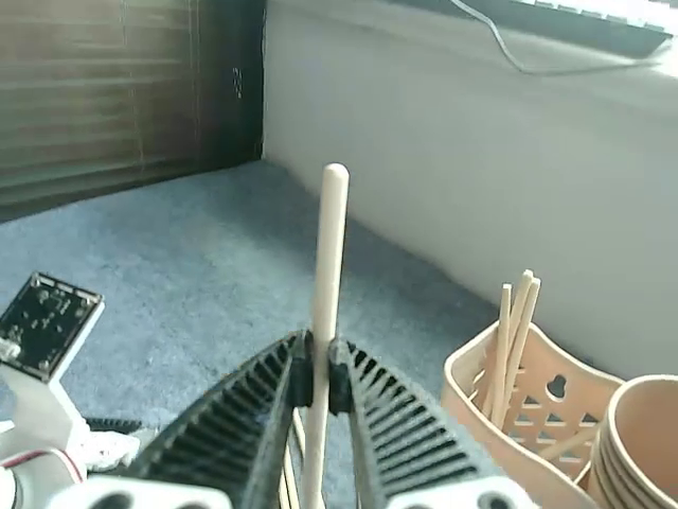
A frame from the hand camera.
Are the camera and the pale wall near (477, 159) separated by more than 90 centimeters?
nope
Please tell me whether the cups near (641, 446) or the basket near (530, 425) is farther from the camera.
the basket
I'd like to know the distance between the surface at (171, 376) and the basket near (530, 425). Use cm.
29.1 centimeters
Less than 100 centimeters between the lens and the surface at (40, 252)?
yep
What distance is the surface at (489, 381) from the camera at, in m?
0.278 meters
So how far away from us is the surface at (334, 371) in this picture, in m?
0.115 meters
